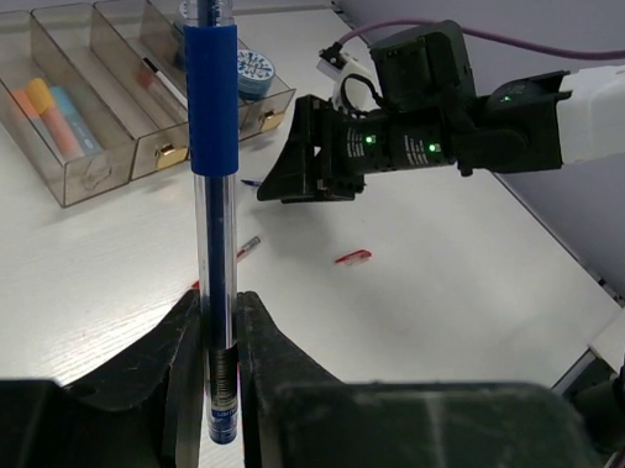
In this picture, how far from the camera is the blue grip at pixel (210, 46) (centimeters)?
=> around 8.8 cm
